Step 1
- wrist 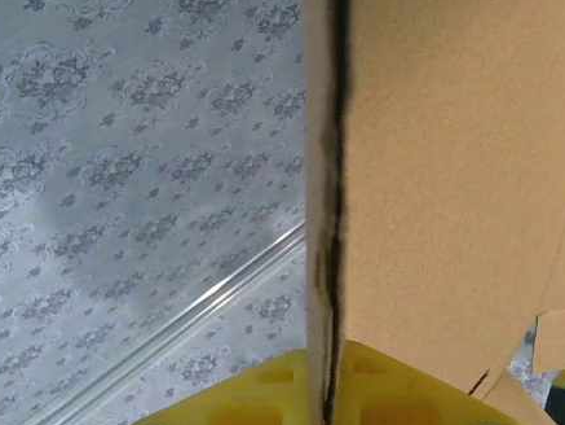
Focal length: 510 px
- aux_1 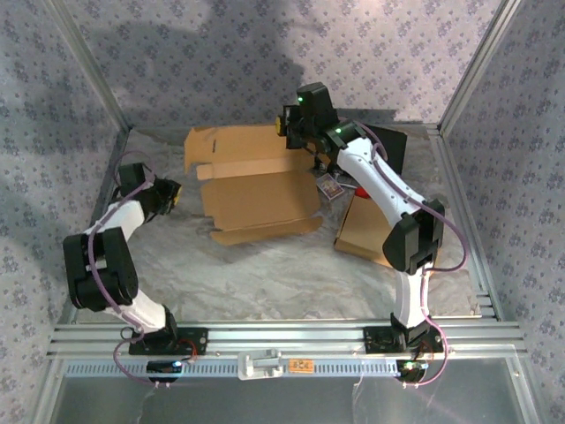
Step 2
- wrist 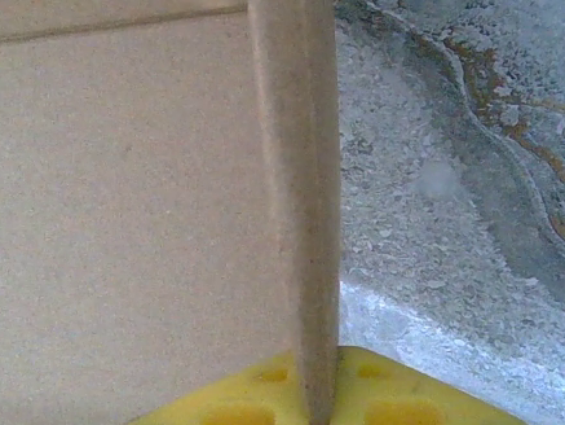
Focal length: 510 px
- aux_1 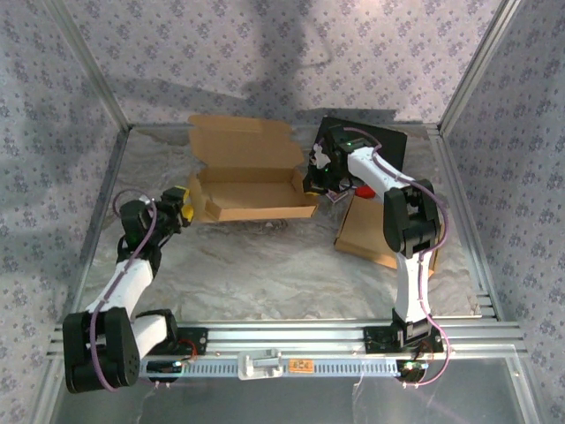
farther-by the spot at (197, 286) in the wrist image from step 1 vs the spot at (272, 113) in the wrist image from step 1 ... 17.0 centimeters
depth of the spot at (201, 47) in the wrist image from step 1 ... 42.5 centimeters
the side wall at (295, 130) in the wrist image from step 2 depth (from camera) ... 6.0 centimeters
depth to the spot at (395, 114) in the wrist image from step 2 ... 15.3 centimeters
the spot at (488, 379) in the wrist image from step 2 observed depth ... 16.0 centimeters
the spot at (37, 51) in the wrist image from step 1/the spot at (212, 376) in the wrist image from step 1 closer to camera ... the spot at (37, 51) in the wrist image from step 1
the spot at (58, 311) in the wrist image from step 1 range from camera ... 56.0 centimeters
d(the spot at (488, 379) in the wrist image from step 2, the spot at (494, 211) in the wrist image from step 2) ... 5.6 centimeters
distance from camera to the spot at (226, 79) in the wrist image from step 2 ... 11.9 centimeters
